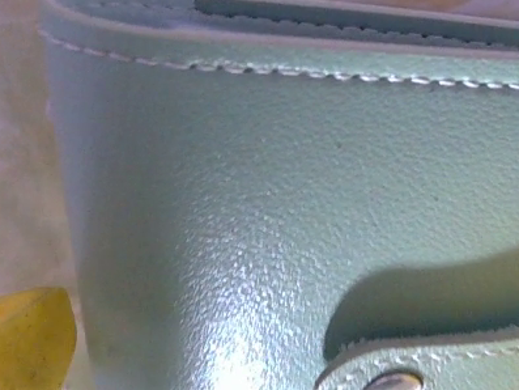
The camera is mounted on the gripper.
fingertip-to-snap strap lateral offset: right by 2 cm
